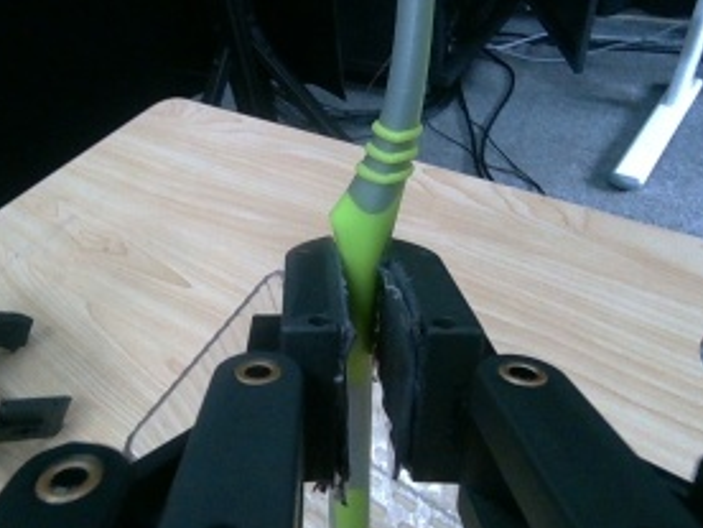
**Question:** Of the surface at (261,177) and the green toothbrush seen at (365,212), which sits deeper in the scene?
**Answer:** the surface at (261,177)

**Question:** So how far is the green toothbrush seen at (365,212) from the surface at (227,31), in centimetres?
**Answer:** around 146.7 cm

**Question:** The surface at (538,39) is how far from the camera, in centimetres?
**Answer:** around 192.7 cm

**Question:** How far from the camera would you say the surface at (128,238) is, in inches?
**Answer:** around 17.0 in

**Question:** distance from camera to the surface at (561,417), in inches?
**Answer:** around 2.6 in

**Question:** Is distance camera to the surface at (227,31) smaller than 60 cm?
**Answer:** no

